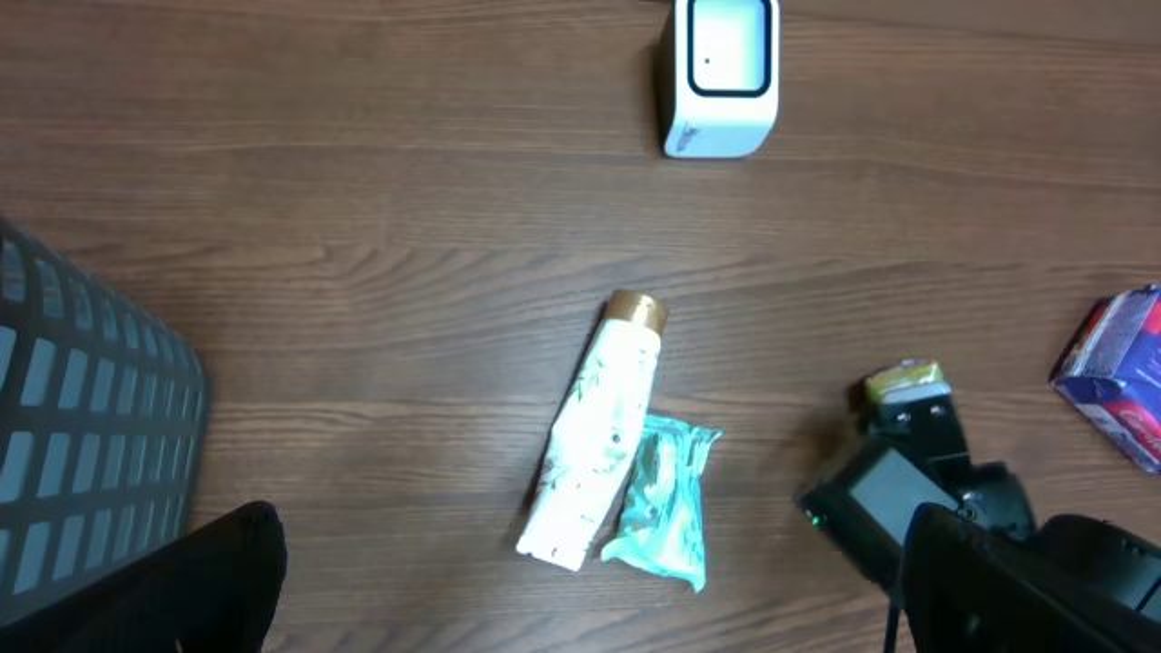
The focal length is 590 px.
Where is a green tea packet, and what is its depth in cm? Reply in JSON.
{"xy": [659, 543], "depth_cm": 42.5}
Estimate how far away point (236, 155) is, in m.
0.470
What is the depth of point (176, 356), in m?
0.370
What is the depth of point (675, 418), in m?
0.482
